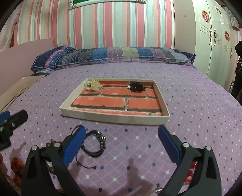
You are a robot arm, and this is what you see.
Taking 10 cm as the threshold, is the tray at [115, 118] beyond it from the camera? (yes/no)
yes
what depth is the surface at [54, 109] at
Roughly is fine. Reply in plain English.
30 cm from the camera.
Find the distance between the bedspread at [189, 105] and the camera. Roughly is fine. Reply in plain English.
30 cm.
